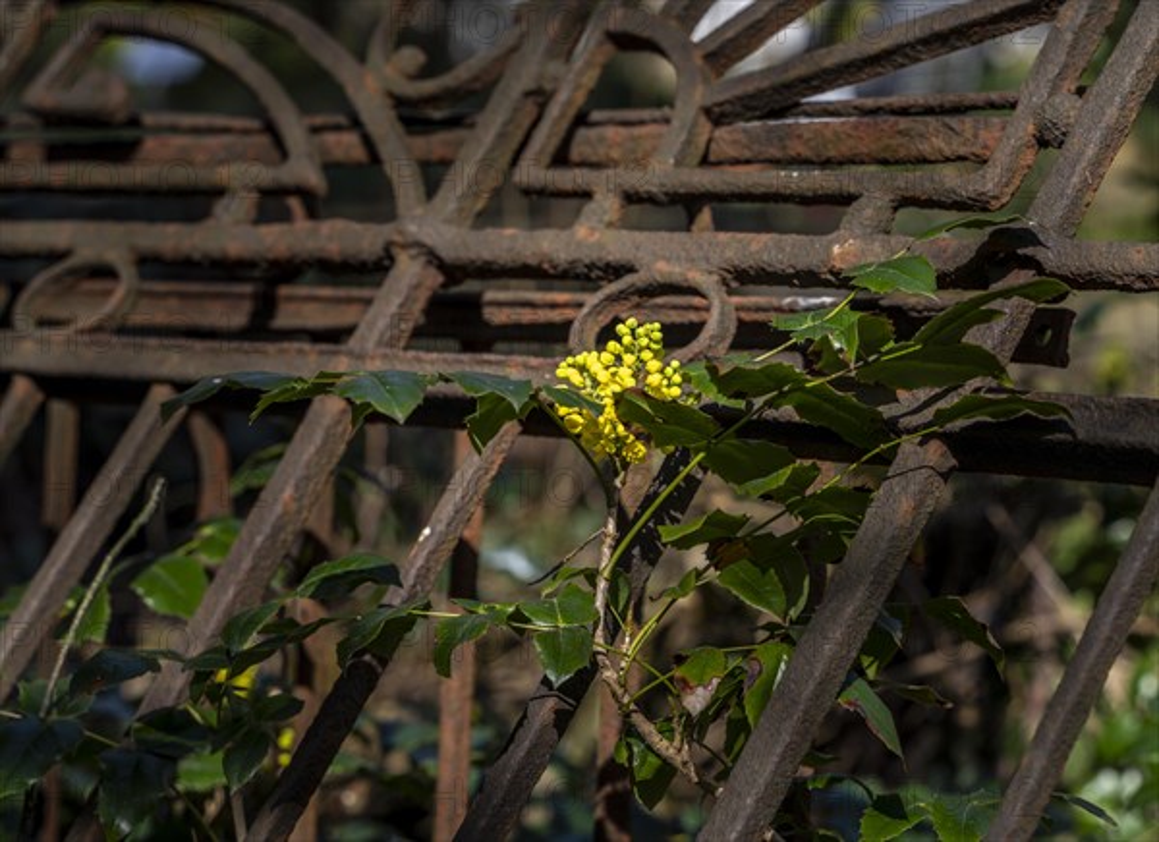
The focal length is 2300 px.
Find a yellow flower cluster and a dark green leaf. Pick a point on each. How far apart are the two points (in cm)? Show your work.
Yellow flower cluster: at (613, 381), depth ≈ 110.2 cm
Dark green leaf: at (933, 367), depth ≈ 106.3 cm
Difference in the image plane ≈ 14.8 cm
Depth difference = 110.2 − 106.3 = 3.9 cm
Distance = √(difference in the image plane² + depth difference²) = √(14.8² + 3.9²) = 15.3 cm
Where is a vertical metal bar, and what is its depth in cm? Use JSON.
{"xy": [60, 462], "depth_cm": 159.2}
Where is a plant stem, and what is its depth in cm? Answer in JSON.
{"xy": [97, 588], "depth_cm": 138.4}
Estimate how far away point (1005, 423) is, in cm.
109.2
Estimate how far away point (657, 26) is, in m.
1.352
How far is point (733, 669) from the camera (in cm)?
114.3
